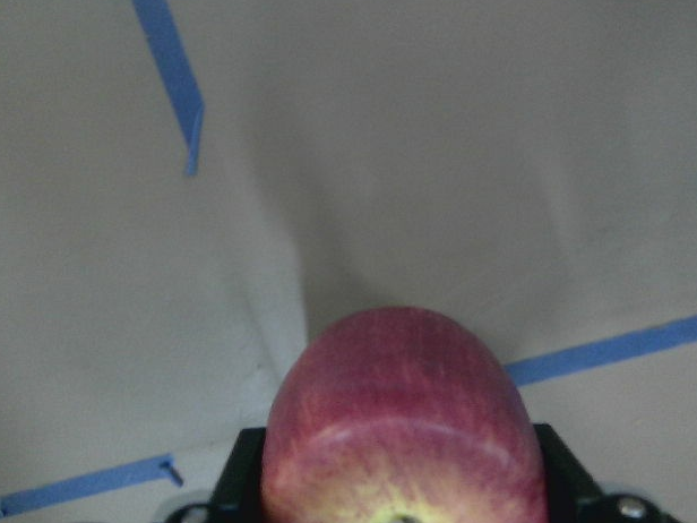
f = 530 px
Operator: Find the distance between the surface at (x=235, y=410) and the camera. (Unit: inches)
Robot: 7.7 inches
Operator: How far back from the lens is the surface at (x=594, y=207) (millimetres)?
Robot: 163 millimetres
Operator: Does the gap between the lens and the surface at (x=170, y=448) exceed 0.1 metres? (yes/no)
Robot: Yes
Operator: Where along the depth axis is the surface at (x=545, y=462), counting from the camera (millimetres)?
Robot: 131 millimetres
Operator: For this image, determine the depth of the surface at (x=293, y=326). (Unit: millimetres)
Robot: 182 millimetres
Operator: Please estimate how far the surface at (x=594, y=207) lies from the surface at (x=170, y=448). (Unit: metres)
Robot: 0.174 metres
